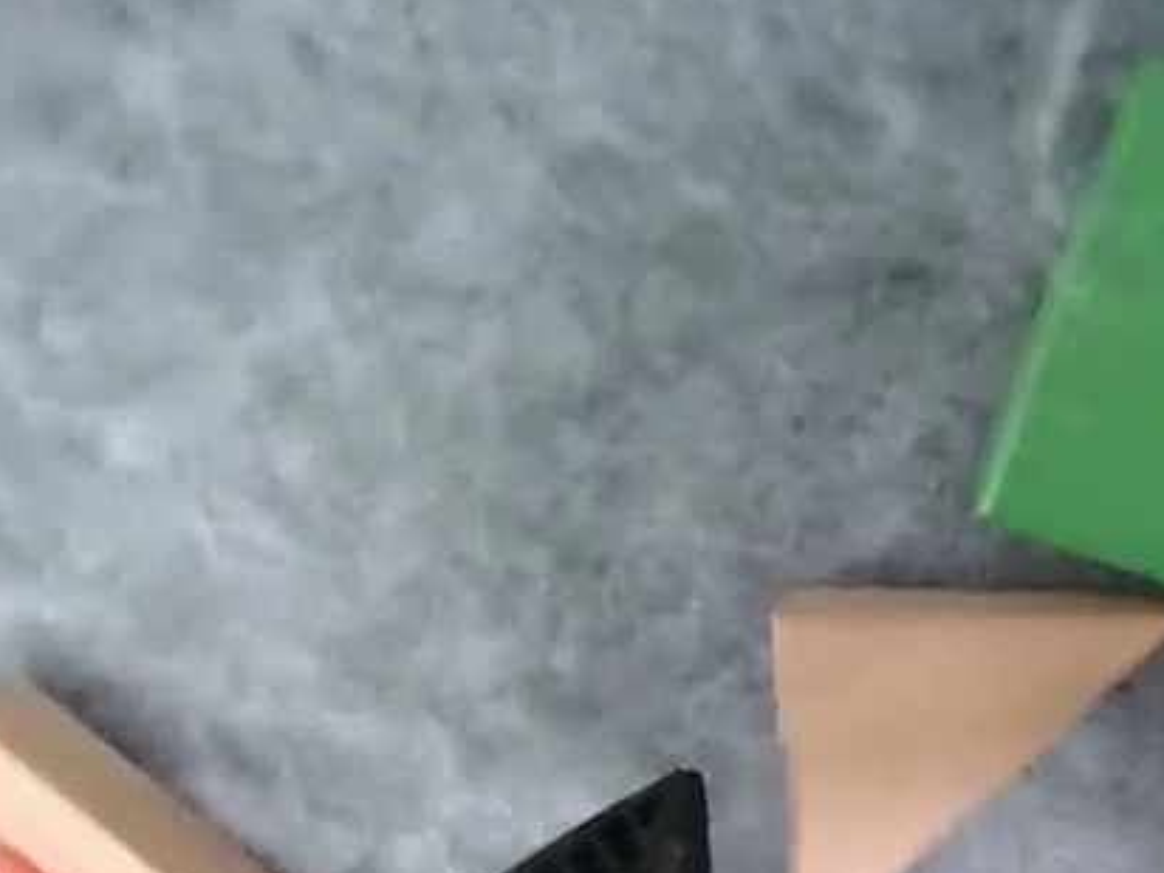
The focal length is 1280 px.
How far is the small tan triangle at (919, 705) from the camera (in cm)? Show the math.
Actual size ≈ 2.3 cm
Edges: (819, 592), (995, 791)
Size in the image = √((995 - 819)² + (791 - 592)²) = 266 px
Distance from the camera = focal length · actual size / size in the image = 1280 · 2.3 / 266 = 11.1 cm
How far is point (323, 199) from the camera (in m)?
0.111
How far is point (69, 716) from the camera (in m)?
0.131
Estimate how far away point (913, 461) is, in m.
0.110
